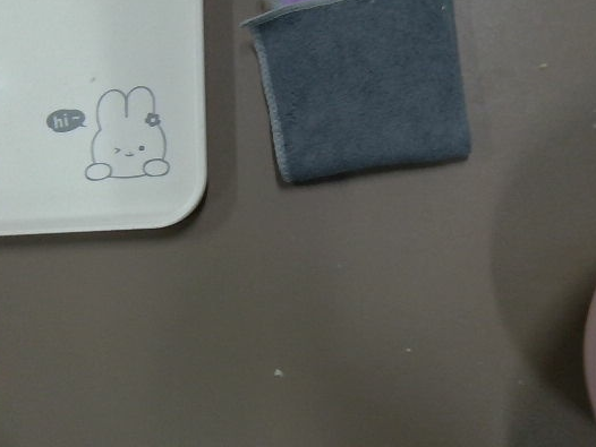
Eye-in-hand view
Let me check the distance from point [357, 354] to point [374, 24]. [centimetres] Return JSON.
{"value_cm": 21}
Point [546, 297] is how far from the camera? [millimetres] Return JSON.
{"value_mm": 318}
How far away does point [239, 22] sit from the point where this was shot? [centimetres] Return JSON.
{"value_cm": 36}
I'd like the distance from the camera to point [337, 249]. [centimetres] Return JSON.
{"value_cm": 34}
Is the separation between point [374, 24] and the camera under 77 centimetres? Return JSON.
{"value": true}
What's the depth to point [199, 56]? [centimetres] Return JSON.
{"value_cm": 36}
